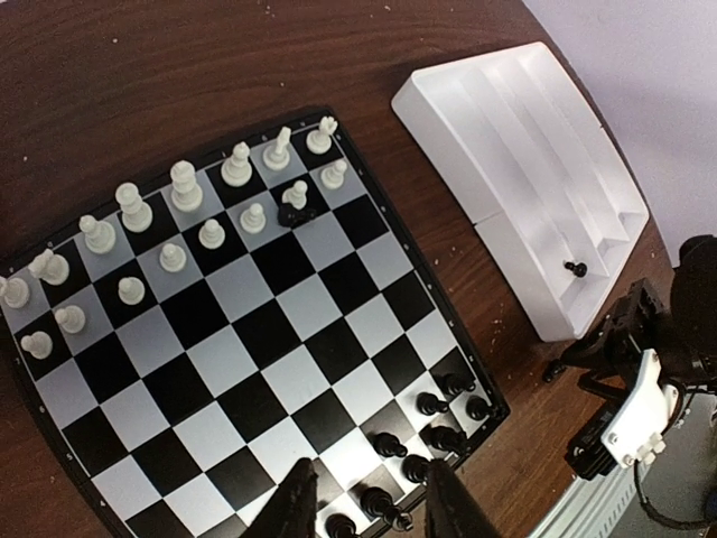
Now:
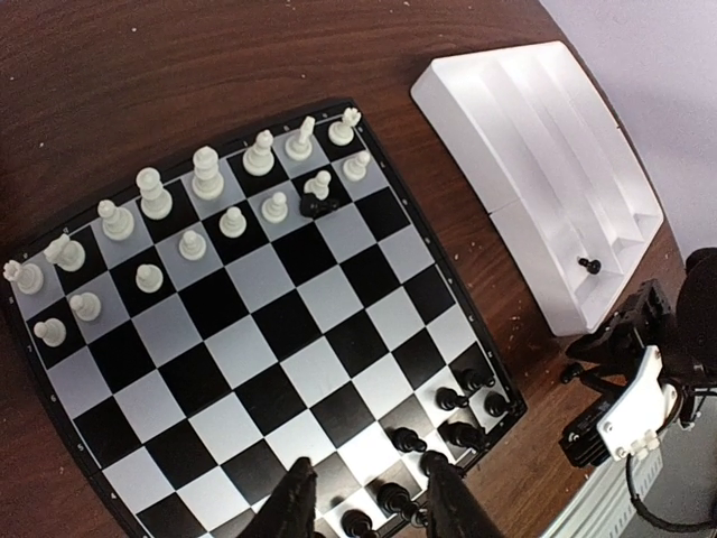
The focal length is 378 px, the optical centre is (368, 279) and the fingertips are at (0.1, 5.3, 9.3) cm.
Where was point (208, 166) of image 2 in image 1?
[186, 179]
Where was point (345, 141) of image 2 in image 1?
[323, 150]
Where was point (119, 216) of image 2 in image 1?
[100, 231]
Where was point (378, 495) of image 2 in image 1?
[361, 500]
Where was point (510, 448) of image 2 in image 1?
[494, 451]
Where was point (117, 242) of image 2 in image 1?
[99, 255]
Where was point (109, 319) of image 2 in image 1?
[93, 332]
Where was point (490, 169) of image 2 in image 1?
[469, 175]
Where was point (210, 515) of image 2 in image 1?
[196, 521]
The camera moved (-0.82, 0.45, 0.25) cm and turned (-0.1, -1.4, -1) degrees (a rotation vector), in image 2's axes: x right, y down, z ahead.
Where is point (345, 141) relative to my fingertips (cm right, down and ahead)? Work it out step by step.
Same point in image 1: (323, 150)
Lens distortion: too large to triangulate
Depth ≈ 25.2 cm
Right of the camera ≈ -1.6 cm
Down from the camera ≈ -9.6 cm
From the fingertips = (right, down, depth) - fingertips = (-1.6, -9.6, 25.2) - (0.1, 5.3, 9.3) = (-1.7, -14.9, 15.9) cm
Would the fingertips close on that exact spot? no
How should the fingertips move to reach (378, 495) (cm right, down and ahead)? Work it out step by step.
Same point in image 1: (361, 500)
Lens distortion: too large to triangulate
Depth ≈ 21.5 cm
Right of the camera ≈ 0.6 cm
Down from the camera ≈ 13.8 cm
From the fingertips = (right, down, depth) - fingertips = (0.6, 13.8, 21.5) - (0.1, 5.3, 9.3) = (0.5, 8.5, 12.2) cm
Would the fingertips close on that exact spot? no
